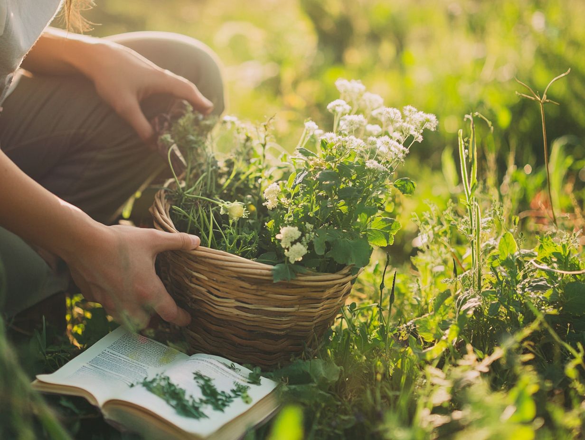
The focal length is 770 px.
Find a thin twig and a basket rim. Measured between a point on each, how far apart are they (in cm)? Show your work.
Thin twig: pixel (542, 118), depth ≈ 99.5 cm
Basket rim: pixel (231, 258), depth ≈ 88.3 cm
Difference across the image ≈ 43.2 cm
Depth difference = 99.5 − 88.3 = 11.2 cm
Straight-line distance = √(difference across the image² + depth difference²) = √(43.2² + 11.2²) = 44.6 cm
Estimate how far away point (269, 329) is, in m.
0.930
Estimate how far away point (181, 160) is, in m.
1.106
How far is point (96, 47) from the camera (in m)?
1.091
